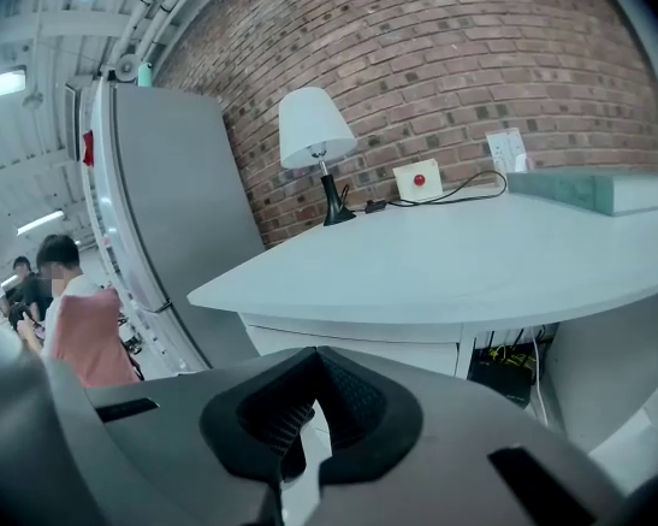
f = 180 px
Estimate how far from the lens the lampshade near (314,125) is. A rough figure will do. 34 centimetres
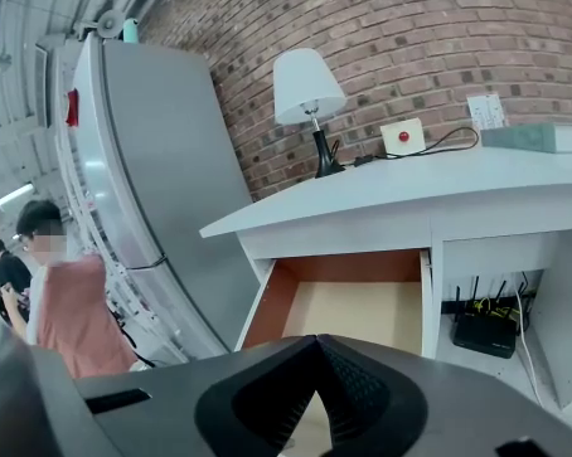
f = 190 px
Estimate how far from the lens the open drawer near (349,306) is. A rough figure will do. 32 centimetres
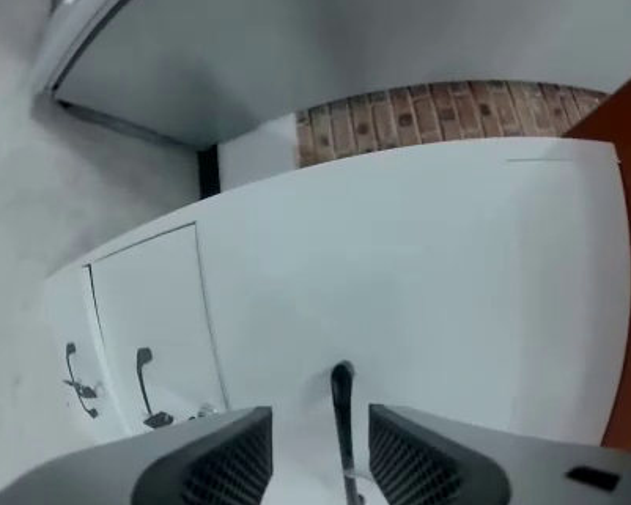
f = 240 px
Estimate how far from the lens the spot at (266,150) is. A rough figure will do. 69 centimetres
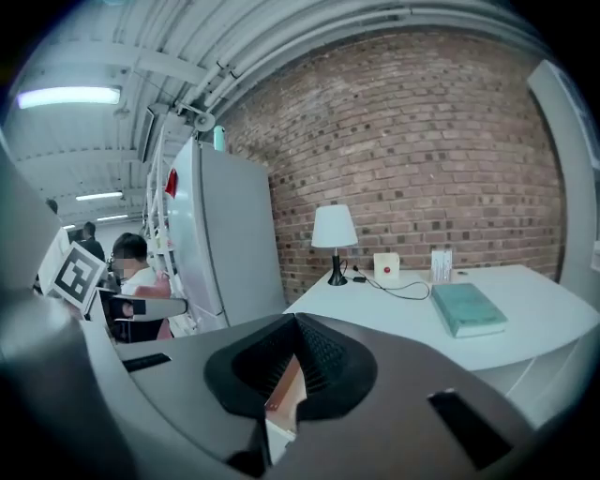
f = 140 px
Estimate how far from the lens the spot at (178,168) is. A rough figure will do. 53 centimetres
